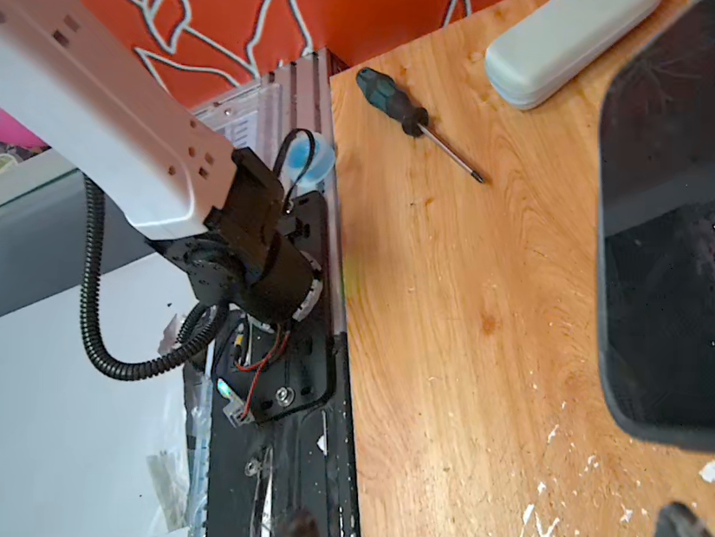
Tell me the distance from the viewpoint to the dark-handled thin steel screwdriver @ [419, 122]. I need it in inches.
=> 21.9
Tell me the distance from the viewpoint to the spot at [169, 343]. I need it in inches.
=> 22.6
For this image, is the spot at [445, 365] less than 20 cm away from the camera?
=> No.
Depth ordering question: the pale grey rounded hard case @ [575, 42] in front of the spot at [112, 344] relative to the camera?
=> Yes.
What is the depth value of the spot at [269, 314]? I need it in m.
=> 0.508
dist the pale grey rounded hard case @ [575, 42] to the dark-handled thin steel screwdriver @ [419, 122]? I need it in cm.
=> 16.4
